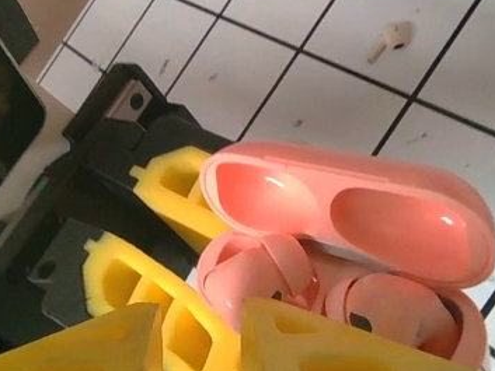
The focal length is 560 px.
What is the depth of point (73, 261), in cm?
14.6
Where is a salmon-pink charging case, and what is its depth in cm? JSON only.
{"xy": [410, 220], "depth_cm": 10.0}
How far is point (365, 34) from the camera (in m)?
0.388
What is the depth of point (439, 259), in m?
0.098
